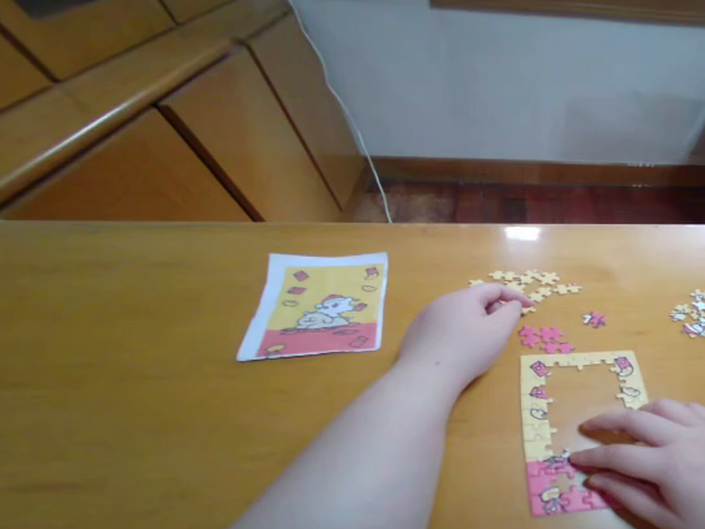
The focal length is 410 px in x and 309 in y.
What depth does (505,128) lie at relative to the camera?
5.129 feet

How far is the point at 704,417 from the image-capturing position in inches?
7.43

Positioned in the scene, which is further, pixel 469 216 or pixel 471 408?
pixel 469 216

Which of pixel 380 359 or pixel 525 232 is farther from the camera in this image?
pixel 525 232

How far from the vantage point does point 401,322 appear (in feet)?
1.285

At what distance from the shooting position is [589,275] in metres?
0.375

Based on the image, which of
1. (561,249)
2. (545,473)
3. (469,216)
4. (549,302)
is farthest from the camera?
(469,216)

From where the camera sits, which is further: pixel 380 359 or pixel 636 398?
pixel 380 359

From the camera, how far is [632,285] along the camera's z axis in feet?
1.142

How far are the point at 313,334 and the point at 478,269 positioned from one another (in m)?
0.168

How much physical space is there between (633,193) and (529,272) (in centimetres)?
155.5

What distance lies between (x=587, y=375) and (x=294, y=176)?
124.2 centimetres

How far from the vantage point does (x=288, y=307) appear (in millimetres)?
442

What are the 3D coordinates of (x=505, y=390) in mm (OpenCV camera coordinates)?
(106, 130, 301)

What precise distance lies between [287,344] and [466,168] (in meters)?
1.681

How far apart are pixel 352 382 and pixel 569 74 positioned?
1.591 m

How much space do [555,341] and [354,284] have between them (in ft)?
0.688

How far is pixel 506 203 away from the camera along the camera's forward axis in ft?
5.527

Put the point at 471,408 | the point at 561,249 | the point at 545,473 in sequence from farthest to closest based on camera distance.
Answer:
the point at 561,249 → the point at 471,408 → the point at 545,473

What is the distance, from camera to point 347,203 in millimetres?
1731

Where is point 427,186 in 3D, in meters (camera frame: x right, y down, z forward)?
(0.305, -0.459, 1.916)

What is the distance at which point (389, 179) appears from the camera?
2007 mm

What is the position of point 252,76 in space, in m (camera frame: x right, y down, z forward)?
(-0.187, -0.560, 1.217)
